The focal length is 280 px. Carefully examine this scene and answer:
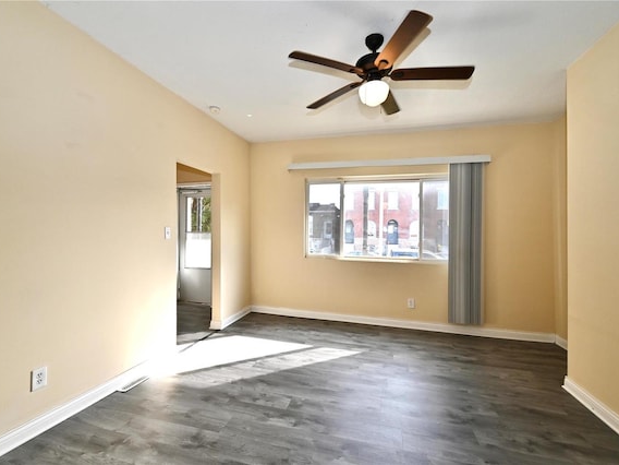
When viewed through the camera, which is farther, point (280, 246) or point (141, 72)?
point (280, 246)

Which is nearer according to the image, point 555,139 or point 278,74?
point 278,74

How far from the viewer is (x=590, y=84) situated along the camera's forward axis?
6.90ft

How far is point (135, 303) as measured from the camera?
7.61ft

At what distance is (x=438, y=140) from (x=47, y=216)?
397 cm

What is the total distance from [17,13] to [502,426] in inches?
151

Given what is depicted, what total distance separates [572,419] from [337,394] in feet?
5.14

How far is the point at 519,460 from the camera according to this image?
1.60 metres

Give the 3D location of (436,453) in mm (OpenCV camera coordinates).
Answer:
(715, 1253, 1624)

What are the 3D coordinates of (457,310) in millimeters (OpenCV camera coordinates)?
(1801, 956, 3524)

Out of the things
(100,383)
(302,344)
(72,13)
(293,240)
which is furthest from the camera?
(293,240)

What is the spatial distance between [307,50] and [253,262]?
118 inches

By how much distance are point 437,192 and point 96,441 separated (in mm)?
3993

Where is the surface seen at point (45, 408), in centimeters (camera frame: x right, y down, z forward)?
(-165, 109, 167)

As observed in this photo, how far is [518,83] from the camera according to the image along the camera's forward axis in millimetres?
2586

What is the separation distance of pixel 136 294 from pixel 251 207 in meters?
2.23

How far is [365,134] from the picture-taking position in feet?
12.7

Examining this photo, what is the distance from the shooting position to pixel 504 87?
2659mm

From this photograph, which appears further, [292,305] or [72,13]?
[292,305]

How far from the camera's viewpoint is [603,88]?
1982 millimetres

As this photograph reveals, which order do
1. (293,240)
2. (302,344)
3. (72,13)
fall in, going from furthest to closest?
(293,240)
(302,344)
(72,13)

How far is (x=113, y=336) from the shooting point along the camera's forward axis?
2.12 m

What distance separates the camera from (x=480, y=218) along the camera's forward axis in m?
3.48
